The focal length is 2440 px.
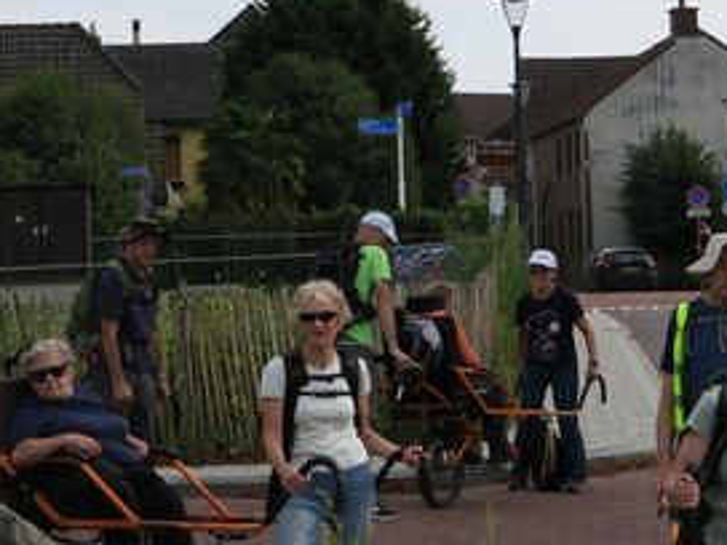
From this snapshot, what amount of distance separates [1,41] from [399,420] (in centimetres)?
5808

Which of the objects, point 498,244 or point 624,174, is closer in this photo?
point 498,244

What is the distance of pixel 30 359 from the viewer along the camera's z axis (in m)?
9.24

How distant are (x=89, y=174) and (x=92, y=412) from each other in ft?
155

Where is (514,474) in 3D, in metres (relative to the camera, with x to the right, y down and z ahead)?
(1.01, 1.34, 16.35)

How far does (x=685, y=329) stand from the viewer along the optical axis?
8.92 m

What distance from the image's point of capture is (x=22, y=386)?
927cm

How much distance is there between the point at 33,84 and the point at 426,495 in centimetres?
4369

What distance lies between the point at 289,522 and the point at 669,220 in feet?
226

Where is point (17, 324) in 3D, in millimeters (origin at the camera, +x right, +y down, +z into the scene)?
(-2507, 377, 17687)

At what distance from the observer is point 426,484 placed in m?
15.3

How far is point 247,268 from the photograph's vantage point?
42.5 metres

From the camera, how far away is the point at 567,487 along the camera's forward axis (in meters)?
16.2

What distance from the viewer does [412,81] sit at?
240ft

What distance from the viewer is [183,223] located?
1982 inches

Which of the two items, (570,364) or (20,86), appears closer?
(570,364)

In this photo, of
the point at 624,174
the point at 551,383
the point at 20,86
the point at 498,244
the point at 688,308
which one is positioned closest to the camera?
the point at 688,308

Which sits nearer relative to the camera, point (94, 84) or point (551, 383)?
point (551, 383)

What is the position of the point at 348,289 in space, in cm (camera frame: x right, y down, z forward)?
(-9, 11, 1559)

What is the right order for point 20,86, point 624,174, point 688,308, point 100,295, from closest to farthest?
point 688,308, point 100,295, point 20,86, point 624,174

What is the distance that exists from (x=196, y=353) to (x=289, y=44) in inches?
2182

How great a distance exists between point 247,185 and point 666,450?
5305cm

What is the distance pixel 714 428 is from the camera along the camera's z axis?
284 inches
